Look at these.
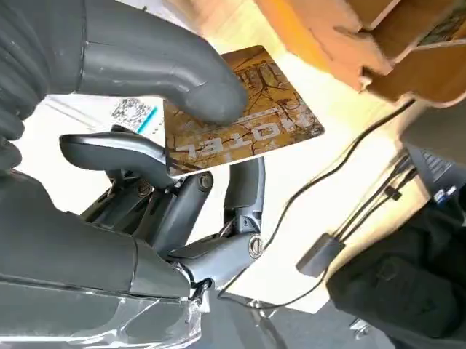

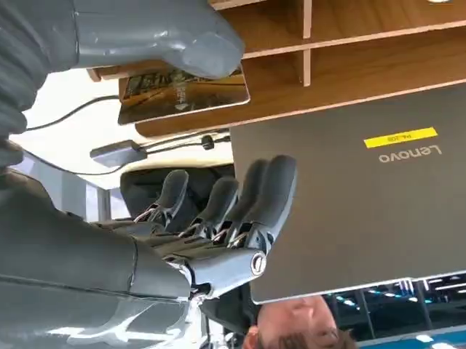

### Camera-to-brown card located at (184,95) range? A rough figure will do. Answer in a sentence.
The camera is 139mm from the brown card located at (184,95).

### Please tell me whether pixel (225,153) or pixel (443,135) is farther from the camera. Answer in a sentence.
Pixel (225,153) lies farther out.

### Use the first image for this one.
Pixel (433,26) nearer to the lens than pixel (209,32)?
Yes.

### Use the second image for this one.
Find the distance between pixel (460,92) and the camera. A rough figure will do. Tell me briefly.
About 366mm from the camera.

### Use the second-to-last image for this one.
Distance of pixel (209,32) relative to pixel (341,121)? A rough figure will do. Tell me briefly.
Around 185mm.

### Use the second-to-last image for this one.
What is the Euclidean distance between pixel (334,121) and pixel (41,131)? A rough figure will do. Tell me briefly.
About 272mm.

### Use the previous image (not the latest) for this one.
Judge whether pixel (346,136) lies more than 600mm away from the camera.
No.

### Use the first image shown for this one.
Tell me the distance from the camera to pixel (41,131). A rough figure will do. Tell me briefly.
208mm from the camera.

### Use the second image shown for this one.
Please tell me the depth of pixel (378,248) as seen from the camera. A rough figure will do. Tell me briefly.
277mm, roughly.

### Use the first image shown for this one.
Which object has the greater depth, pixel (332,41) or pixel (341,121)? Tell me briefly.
Pixel (341,121), I'd say.

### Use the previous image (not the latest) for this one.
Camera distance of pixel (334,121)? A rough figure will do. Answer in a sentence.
Pixel (334,121) sits about 339mm away.

